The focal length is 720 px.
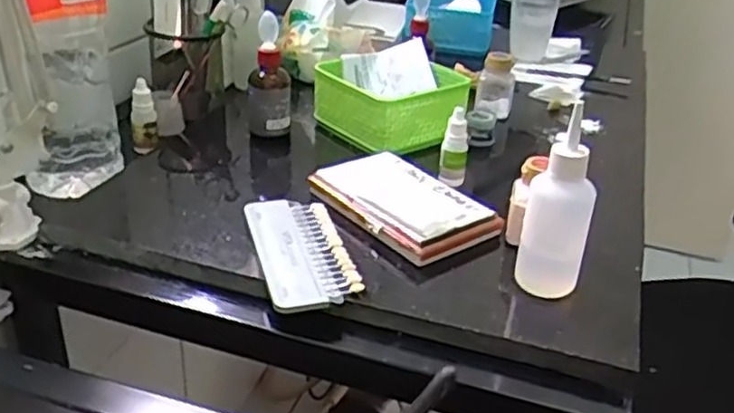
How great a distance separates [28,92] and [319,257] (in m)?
0.263

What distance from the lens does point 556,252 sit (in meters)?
0.514

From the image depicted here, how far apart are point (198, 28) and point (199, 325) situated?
0.411 m

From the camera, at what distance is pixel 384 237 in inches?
23.34

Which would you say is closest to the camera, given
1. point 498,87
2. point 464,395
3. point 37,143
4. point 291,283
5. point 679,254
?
point 464,395

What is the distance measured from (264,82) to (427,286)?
0.302 m

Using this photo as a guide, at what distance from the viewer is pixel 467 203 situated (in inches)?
24.38

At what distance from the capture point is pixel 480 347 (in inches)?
19.85

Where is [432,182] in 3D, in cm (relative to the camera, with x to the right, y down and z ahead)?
(5.9, -2.2, 65.2)

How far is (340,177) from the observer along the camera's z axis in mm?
645

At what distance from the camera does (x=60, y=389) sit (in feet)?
1.731

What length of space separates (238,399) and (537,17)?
0.664 metres

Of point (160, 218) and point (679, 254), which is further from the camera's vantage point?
point (679, 254)

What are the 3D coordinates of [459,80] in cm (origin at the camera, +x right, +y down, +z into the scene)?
(10.2, -13.9, 78.9)

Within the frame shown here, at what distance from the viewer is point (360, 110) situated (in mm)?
744

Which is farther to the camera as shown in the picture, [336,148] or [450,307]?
[336,148]

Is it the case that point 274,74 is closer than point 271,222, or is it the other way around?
point 271,222

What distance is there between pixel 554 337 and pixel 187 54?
0.527 metres

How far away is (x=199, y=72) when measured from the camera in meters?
0.864

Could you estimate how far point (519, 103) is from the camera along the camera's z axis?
949mm

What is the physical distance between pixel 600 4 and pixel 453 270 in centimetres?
127.5

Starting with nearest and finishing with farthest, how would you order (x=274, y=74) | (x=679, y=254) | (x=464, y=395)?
(x=464, y=395) → (x=274, y=74) → (x=679, y=254)

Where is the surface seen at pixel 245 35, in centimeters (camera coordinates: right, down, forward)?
(-14.9, -21.0, 89.3)
